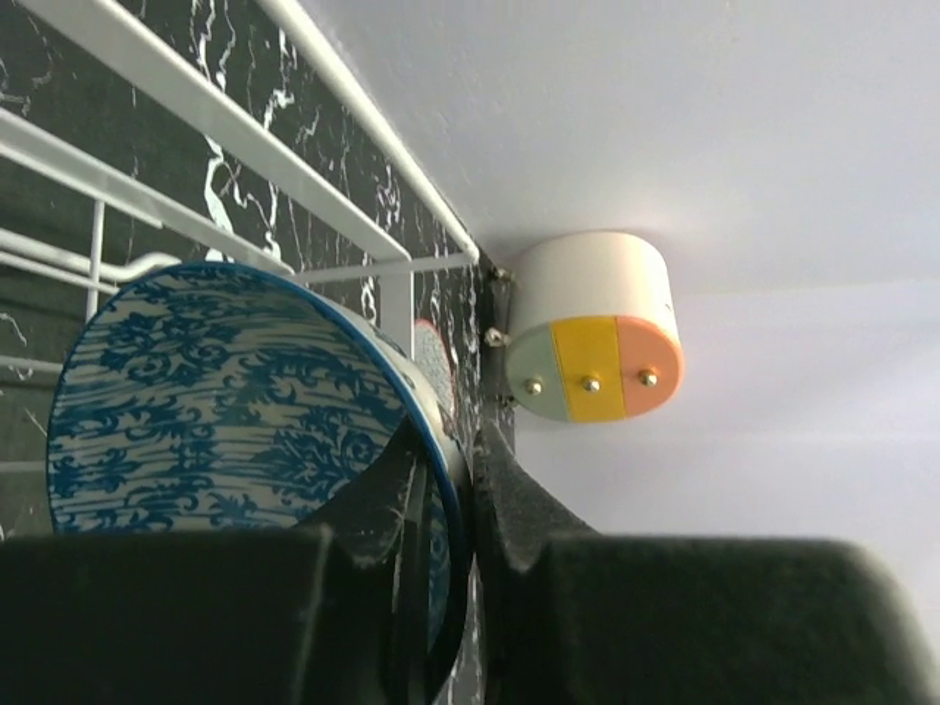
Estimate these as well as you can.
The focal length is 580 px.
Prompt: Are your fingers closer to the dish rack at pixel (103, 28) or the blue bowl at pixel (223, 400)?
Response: the blue bowl

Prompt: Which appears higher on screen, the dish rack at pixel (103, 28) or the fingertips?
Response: the dish rack at pixel (103, 28)

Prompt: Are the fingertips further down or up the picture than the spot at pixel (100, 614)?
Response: up

